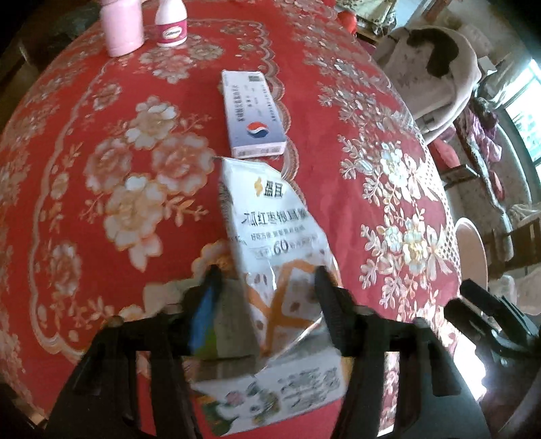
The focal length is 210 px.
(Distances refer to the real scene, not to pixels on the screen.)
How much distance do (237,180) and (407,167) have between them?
0.758 feet

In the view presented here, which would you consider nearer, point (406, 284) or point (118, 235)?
point (118, 235)

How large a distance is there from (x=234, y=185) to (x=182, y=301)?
0.234ft

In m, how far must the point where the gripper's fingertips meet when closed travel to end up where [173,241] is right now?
0.072

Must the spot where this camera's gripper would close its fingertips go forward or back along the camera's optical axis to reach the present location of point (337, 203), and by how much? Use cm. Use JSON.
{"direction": "forward", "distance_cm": 5.0}

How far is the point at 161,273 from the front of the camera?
133 mm

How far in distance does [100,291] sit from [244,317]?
0.116 meters

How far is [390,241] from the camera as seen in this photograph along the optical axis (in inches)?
7.18

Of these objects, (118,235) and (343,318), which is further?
(118,235)

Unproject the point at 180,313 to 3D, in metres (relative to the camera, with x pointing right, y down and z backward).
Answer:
(-0.037, 0.039, -0.076)

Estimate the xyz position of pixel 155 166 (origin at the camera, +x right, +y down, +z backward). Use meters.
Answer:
(-0.096, -0.046, -0.155)

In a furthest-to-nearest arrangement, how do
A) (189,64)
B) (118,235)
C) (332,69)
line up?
1. (332,69)
2. (189,64)
3. (118,235)

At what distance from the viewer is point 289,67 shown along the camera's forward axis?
236 millimetres

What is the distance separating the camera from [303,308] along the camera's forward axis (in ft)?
0.362

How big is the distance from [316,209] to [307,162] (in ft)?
0.154

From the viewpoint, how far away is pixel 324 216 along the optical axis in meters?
0.173

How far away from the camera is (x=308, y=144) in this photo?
194 millimetres

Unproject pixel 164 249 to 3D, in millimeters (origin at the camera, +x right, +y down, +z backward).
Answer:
(-75, 21, -138)

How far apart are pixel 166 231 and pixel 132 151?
8.7cm

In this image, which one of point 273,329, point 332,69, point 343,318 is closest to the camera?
point 343,318

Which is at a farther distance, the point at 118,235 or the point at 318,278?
the point at 118,235

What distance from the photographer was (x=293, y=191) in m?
0.149

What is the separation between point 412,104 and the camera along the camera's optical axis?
0.582m

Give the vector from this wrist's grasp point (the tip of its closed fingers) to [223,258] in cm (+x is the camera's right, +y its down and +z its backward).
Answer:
(-3.1, -0.8, -1.5)

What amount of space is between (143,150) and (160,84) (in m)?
0.102

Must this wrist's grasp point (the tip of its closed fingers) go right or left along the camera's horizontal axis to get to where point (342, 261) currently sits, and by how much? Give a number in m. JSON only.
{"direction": "right", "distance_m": 0.062}

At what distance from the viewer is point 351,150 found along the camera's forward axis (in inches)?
8.10
